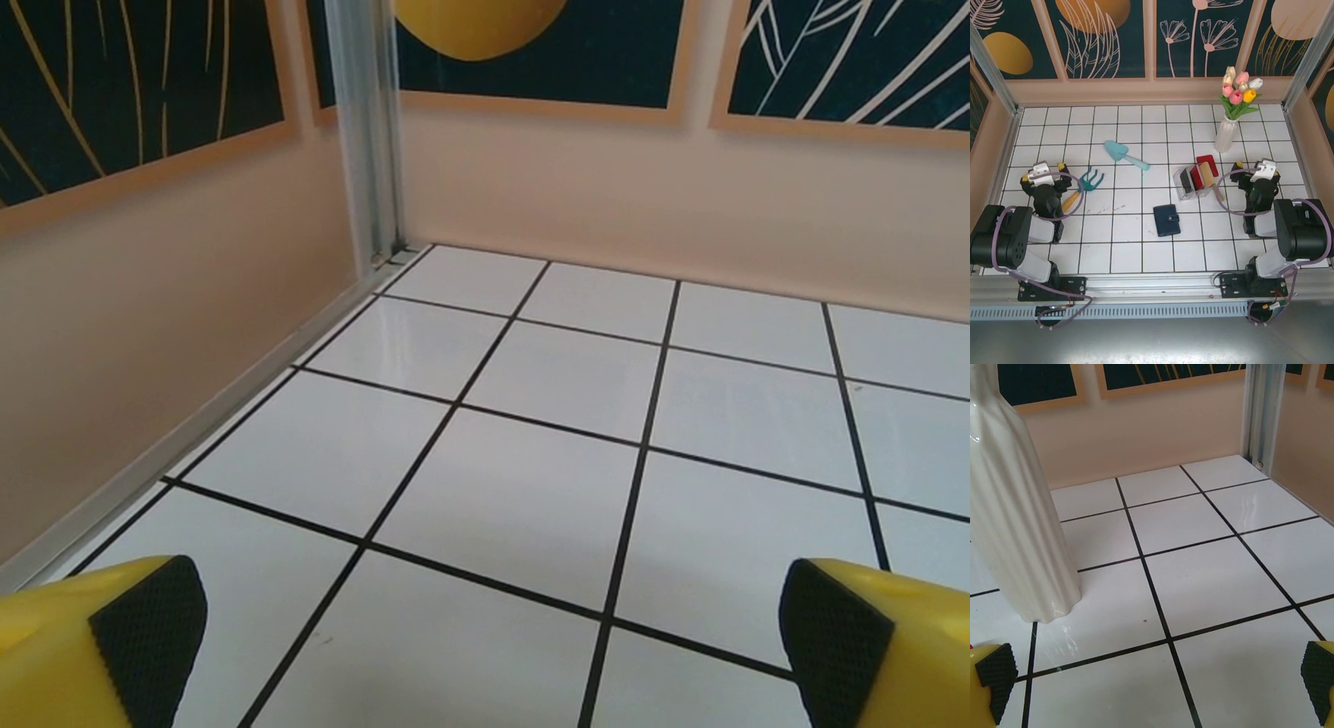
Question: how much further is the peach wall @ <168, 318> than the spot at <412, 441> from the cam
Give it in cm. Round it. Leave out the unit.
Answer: 5

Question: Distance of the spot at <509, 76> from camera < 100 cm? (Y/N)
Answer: Y

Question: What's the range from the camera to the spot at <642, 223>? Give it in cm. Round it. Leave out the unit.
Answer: 48

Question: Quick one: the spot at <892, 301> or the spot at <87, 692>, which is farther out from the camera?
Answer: spot at <892, 301>

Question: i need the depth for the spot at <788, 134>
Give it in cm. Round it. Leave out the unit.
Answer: 41

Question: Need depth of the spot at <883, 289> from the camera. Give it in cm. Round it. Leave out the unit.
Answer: 43

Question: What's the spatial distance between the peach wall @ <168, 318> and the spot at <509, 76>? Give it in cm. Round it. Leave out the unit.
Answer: 31

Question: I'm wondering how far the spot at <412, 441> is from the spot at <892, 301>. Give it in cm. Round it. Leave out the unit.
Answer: 37

